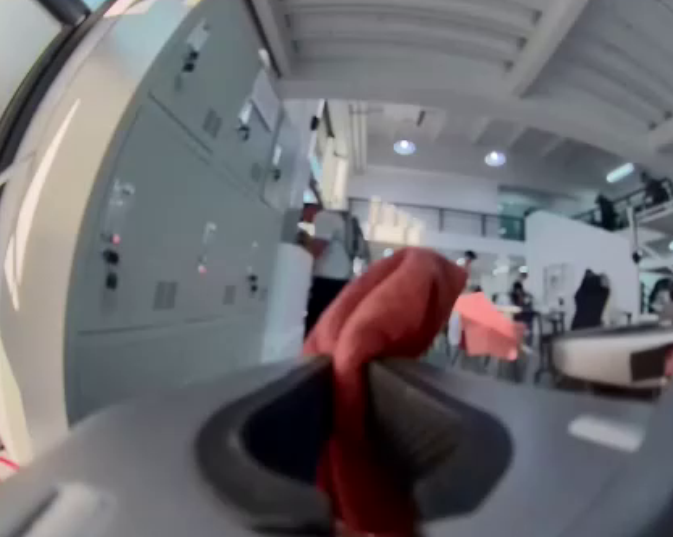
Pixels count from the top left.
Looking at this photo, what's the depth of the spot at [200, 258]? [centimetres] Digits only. 62
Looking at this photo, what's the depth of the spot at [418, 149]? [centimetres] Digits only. 613
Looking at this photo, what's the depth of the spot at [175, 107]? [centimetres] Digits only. 40
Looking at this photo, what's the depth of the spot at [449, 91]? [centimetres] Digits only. 147
